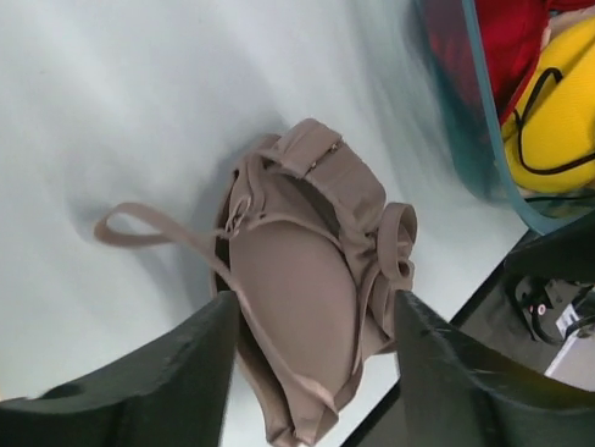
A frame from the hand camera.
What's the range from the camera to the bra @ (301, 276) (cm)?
approx. 24.9 centimeters
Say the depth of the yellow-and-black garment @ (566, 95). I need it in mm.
approx. 327 millimeters
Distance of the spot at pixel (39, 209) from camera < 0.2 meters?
nope
